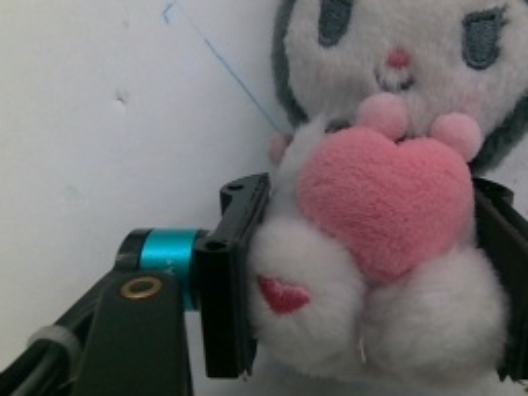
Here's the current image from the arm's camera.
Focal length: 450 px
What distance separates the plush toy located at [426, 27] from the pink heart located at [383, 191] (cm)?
4.0 centimetres
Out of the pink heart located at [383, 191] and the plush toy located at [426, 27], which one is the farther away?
The plush toy
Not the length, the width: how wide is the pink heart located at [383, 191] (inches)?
1.0 inches
